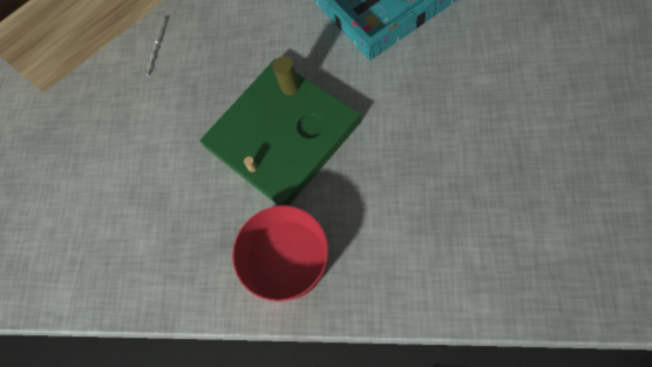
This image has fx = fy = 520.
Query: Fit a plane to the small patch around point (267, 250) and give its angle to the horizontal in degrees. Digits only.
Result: 0
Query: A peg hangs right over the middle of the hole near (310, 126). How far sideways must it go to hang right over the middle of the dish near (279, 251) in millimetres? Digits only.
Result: 114
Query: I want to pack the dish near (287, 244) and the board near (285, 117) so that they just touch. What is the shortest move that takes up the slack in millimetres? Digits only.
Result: 10
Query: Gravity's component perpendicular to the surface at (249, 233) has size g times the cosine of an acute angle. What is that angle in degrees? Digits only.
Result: 79
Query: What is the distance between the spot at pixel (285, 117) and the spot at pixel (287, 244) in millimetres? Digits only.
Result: 110
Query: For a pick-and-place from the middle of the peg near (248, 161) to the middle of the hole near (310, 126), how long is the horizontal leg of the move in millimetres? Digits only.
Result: 60
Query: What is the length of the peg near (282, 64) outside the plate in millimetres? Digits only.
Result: 34
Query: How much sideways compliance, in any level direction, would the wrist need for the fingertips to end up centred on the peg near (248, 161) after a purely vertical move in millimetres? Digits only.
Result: 189
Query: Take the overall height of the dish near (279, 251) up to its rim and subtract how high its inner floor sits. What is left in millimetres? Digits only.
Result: 24
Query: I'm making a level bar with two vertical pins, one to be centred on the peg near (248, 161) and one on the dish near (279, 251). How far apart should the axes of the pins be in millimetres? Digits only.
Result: 82
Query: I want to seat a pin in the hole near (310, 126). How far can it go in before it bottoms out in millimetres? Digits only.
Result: 4
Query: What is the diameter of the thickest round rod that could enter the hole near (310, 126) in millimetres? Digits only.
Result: 24
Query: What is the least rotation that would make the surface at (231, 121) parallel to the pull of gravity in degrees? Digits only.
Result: 90
